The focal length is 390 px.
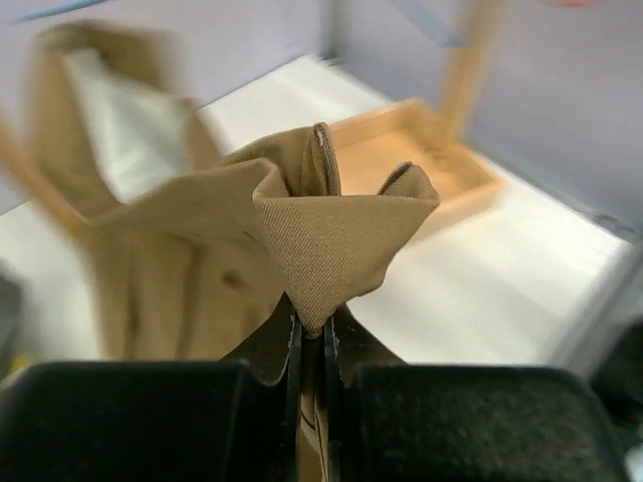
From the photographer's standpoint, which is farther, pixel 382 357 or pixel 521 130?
pixel 521 130

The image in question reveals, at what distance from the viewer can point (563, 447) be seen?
30mm

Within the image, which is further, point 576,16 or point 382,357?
point 576,16

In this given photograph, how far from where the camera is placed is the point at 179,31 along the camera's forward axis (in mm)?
625

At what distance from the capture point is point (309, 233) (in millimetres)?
100

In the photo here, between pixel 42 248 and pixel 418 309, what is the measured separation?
0.551m

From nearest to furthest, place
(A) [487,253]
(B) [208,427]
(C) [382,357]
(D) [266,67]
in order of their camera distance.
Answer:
(B) [208,427] → (C) [382,357] → (A) [487,253] → (D) [266,67]

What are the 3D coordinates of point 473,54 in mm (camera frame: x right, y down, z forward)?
(194, -245, 500)

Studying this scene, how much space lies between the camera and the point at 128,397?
0.032m

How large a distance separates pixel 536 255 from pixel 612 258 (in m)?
0.108

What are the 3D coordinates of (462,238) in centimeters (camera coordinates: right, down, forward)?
(20.5, -0.9, 57.5)

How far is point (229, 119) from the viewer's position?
2.444 ft

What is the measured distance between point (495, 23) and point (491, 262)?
0.305 meters

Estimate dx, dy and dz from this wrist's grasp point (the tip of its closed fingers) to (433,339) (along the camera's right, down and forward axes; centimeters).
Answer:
(14.0, 10.0, 33.9)

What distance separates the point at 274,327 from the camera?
0.101 metres

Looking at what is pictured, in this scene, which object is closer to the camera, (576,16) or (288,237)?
(288,237)

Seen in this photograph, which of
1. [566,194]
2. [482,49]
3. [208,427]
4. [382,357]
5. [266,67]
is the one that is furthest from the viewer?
[266,67]

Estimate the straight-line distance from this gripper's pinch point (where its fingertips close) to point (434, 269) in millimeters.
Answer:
427

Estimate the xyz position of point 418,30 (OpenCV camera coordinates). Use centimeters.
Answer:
(18.0, -40.5, 73.4)

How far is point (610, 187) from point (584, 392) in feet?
2.429

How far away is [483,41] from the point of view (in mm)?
481

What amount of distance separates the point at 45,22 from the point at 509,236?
2.279 feet

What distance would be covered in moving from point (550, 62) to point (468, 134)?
7.04 inches

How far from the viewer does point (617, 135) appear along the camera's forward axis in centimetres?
57.1

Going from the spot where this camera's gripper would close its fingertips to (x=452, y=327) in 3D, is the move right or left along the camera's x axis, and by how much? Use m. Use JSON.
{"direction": "right", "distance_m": 0.167}

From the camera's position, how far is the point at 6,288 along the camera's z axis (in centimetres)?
40.7

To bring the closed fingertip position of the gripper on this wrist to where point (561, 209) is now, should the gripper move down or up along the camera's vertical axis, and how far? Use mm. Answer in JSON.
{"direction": "up", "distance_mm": 74}
